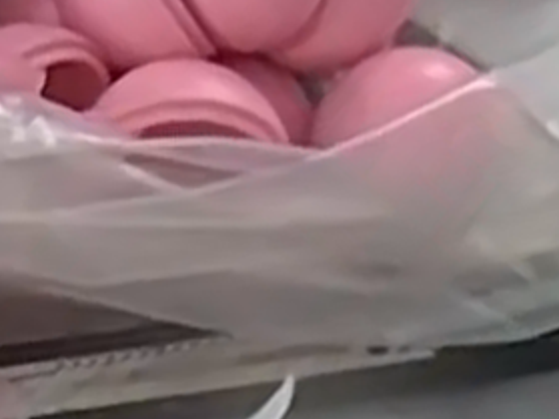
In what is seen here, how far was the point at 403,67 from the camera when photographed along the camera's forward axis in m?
0.245

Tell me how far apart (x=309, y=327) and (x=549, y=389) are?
0.043m

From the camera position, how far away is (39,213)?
0.207 m

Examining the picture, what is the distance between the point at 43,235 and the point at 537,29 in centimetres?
11.1

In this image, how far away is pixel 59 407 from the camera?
9.13 inches

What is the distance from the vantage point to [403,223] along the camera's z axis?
23.1cm

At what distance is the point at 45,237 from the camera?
0.210m

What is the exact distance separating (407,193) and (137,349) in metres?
0.045

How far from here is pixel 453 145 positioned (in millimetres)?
232

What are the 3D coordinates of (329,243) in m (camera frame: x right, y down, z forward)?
(0.007, 0.005, 0.227)

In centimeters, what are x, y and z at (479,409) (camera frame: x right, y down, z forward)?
(3.0, 3.0, 24.4)

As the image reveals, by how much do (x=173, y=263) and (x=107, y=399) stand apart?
1.12 inches

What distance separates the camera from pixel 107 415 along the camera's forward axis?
0.766 ft

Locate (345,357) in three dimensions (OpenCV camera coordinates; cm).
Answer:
(0.9, 2.1, 23.3)

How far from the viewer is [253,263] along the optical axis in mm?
222

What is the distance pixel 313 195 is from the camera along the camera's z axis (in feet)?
0.733

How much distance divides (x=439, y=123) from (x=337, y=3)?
0.025 m
